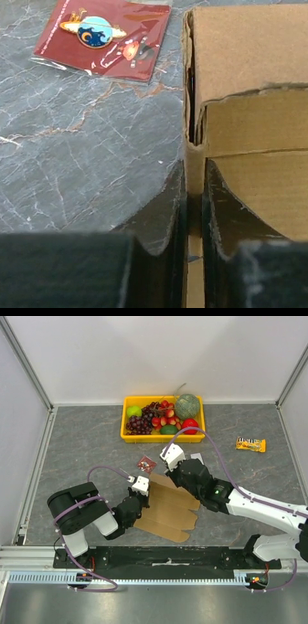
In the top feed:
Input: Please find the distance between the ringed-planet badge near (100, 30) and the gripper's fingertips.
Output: The ringed-planet badge near (100, 30) is located 12.0 cm from the end effector's fingertips.
